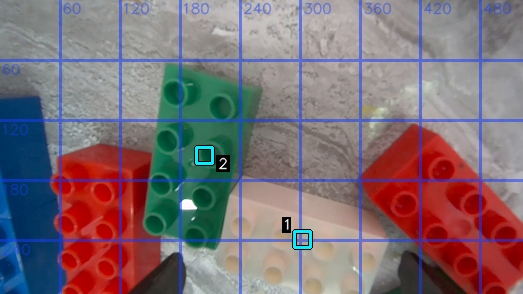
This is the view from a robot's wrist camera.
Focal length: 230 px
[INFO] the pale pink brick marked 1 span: 62 millimeters
